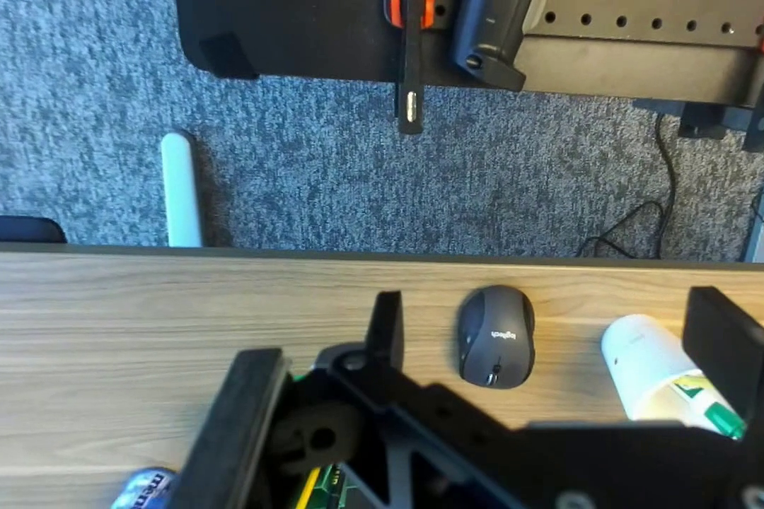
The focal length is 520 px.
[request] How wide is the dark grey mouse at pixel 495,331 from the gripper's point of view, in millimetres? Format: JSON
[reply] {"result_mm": 63}
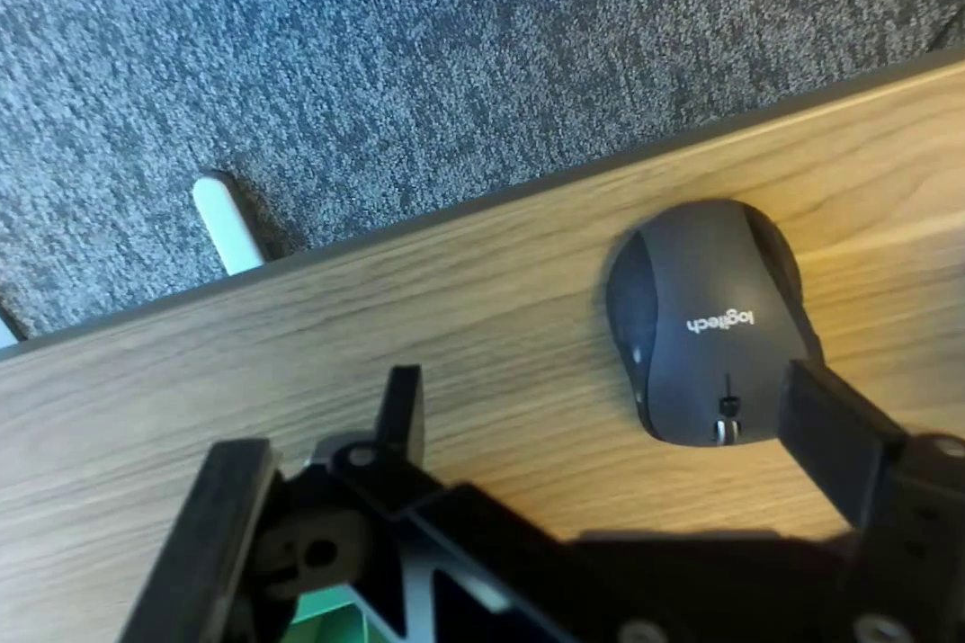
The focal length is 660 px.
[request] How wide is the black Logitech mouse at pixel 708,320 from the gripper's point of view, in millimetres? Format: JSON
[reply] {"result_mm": 61}
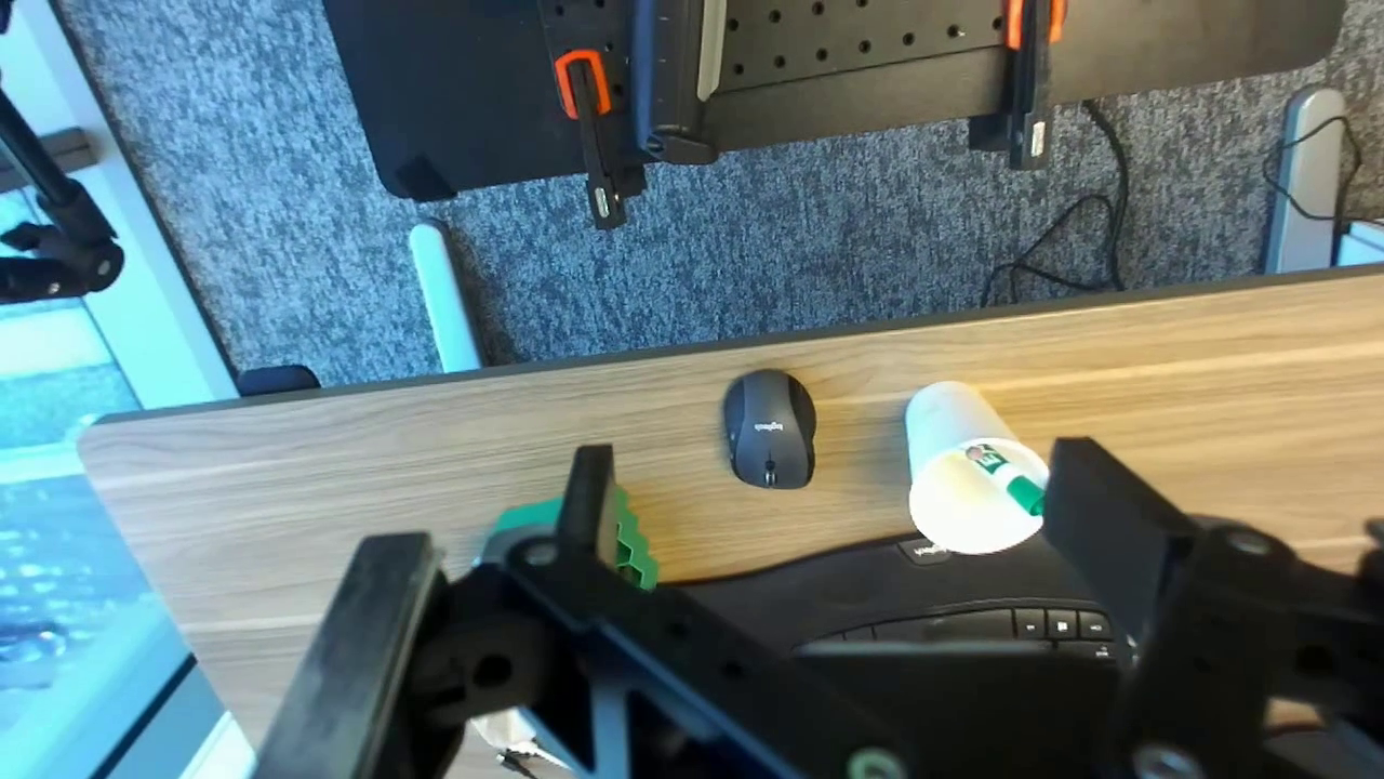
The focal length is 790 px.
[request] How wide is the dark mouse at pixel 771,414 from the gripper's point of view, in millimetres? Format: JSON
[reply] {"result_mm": 68}
